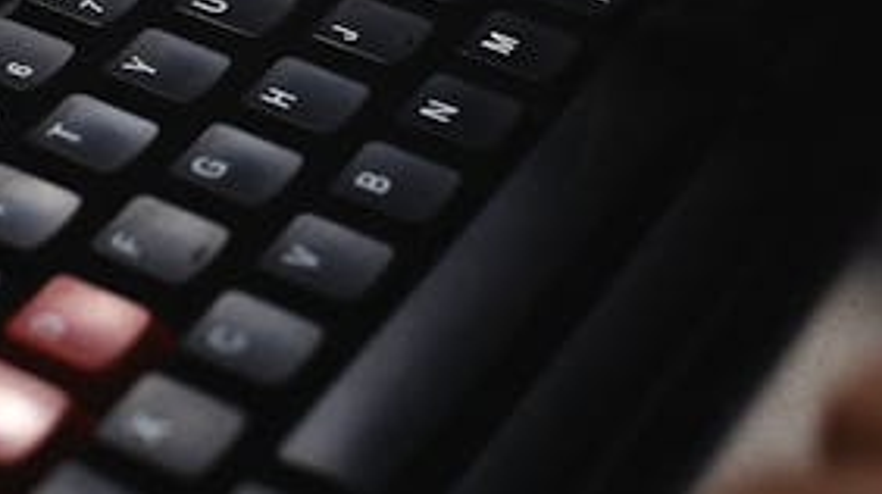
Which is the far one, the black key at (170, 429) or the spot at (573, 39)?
the spot at (573, 39)
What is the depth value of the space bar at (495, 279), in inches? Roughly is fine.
roughly 13 in
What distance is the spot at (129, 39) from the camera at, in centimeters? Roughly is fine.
roughly 36 cm
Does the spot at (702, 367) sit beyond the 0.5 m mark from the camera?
no
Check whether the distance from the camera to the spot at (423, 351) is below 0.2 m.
no
